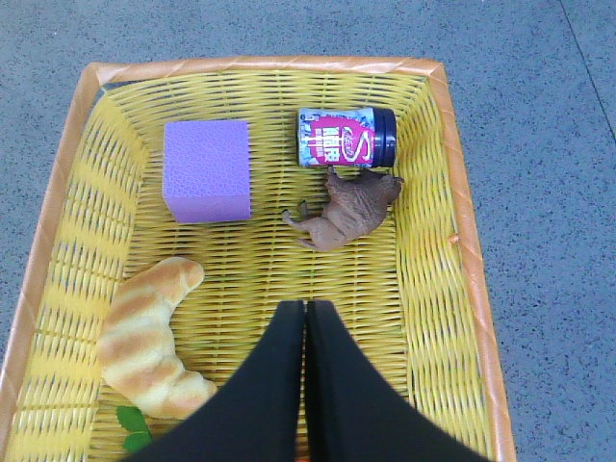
**Question:** Tell me the width of the purple block at pixel (206,170) in the real world. Answer in metres. Answer in JSON.
**Answer:** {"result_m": 0.060}

**Question:** How far is it from the purple block at pixel (206,170) over to the croissant at pixel (144,370)? Answer in metres. Answer in JSON.
**Answer:** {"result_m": 0.140}

